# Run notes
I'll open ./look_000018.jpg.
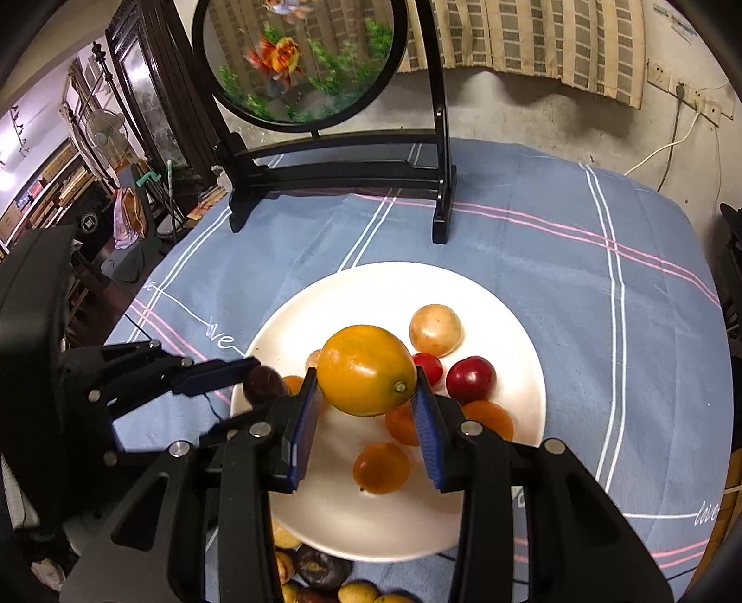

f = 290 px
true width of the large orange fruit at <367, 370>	3.5 cm.
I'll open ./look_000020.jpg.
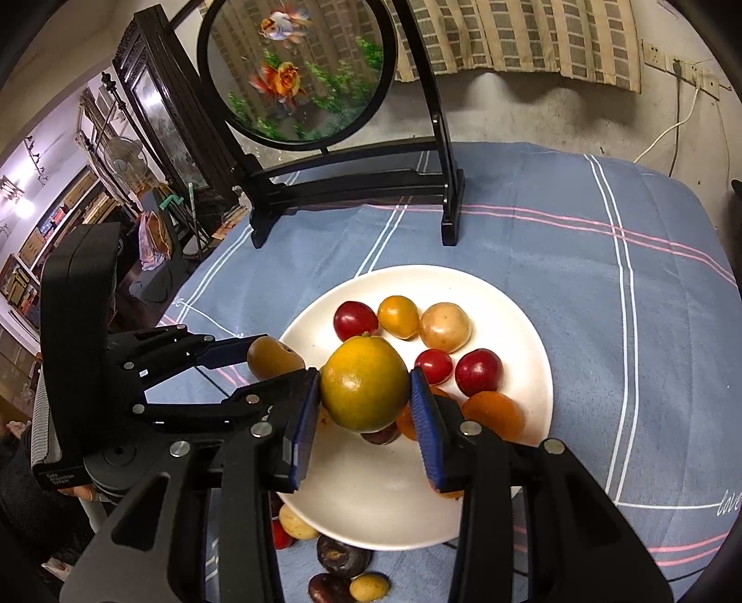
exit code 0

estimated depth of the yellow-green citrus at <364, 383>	10.5 cm.
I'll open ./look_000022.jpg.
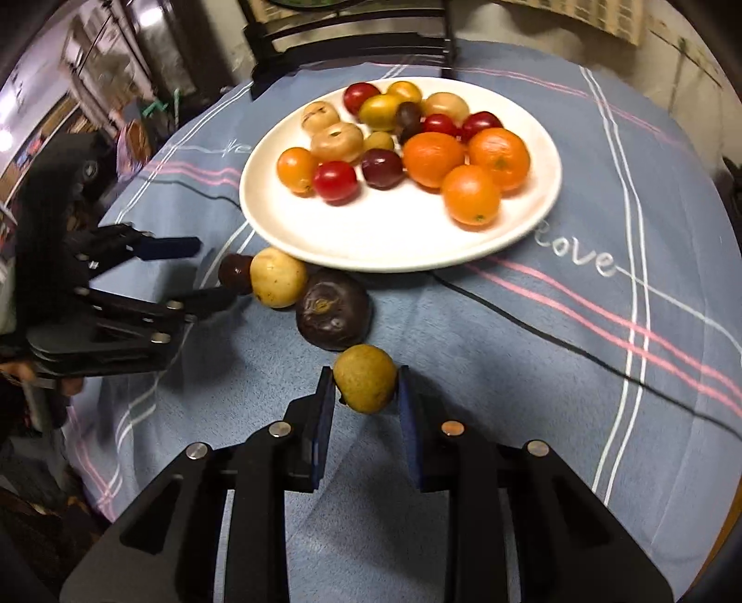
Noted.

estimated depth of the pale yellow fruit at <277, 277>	16.2 cm.
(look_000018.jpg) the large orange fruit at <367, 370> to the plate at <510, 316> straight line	16.8 cm.
